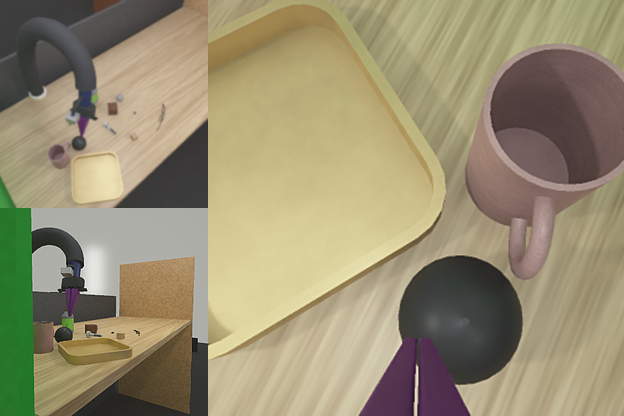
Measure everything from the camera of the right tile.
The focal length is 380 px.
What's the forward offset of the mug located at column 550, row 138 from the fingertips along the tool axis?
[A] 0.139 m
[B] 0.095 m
A
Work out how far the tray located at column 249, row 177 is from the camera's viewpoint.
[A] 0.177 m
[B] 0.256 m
B
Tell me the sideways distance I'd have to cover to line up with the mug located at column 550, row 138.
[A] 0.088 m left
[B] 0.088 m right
B
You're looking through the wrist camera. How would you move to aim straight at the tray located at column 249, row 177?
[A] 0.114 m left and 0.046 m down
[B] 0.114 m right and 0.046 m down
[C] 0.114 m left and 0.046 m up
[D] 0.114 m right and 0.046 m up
C
